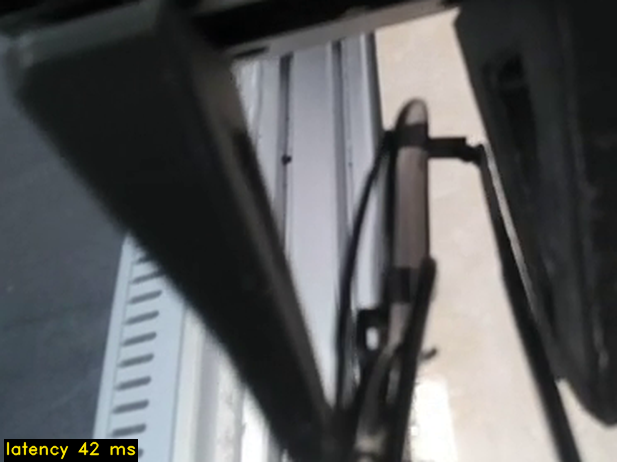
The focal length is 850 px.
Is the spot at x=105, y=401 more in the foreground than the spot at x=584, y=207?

no

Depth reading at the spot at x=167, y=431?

32.7 cm

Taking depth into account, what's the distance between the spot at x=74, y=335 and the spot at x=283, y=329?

29.2 cm

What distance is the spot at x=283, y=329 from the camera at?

11.1 cm

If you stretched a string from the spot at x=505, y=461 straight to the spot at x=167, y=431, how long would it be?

13.4 cm

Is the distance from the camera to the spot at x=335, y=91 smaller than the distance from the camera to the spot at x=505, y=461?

no

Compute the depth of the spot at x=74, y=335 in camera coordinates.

38.2 cm

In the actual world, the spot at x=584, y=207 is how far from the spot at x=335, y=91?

30.6 cm

